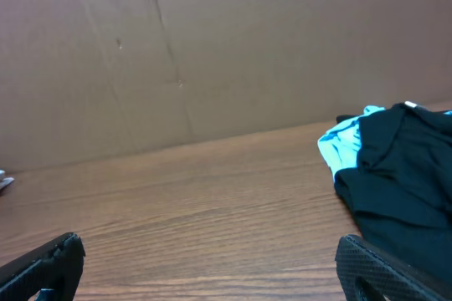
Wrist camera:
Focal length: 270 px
Relative to the gripper, the black garment at [409, 191] is on the right.
In this image, the depth of the black garment at [409, 191] is roughly 31 centimetres.
